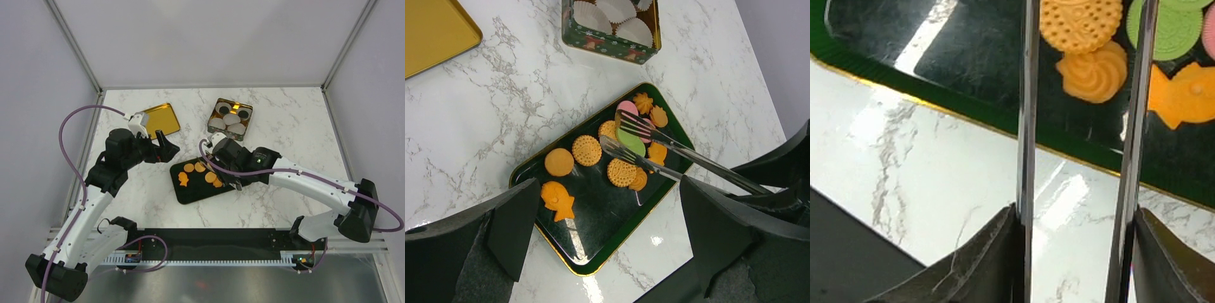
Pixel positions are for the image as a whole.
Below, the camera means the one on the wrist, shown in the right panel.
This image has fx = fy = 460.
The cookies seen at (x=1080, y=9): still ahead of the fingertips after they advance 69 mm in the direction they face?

Yes.

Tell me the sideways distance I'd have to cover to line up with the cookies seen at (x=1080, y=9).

Right: 3 mm.

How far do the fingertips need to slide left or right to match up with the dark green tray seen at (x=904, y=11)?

Left: 102 mm.

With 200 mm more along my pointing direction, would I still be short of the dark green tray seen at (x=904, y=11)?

No.

